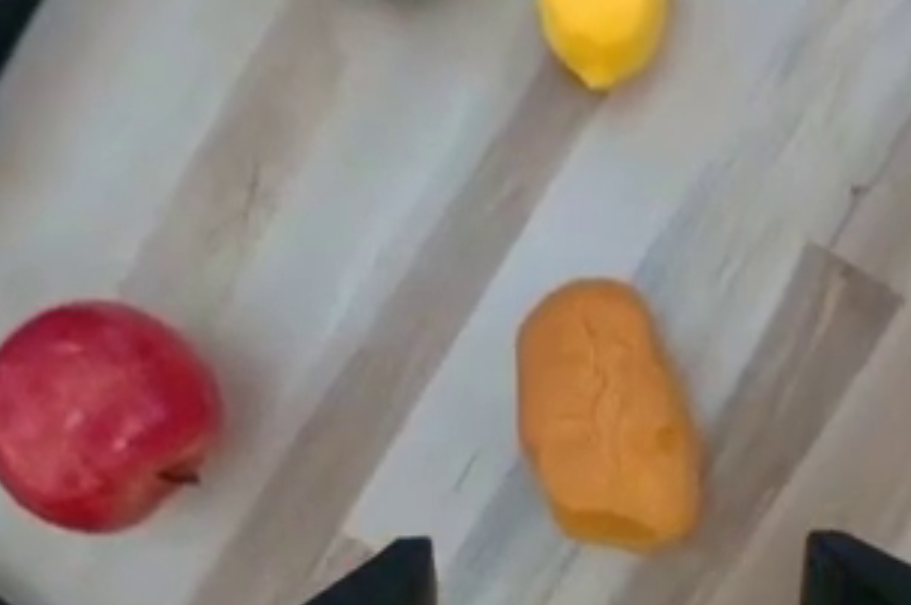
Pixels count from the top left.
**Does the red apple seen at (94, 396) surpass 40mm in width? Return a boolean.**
true

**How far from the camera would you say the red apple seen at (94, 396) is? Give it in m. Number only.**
0.32

